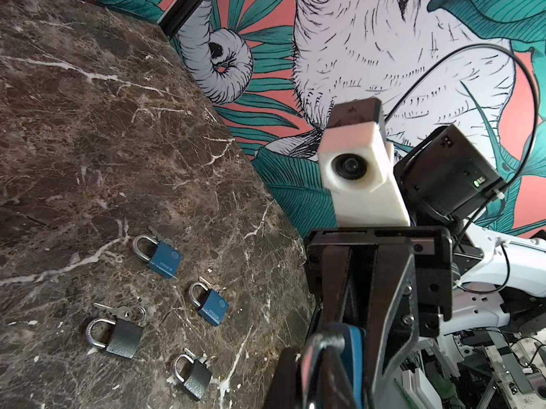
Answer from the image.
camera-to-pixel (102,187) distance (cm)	38.2
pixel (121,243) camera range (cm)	36.5
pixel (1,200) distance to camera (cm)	29.7
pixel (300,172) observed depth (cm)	75.9
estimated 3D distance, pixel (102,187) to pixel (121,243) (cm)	7.3
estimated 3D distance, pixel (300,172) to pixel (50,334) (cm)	59.0
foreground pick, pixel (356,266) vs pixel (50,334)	pixel (356,266)
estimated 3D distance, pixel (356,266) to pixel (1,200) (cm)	33.8
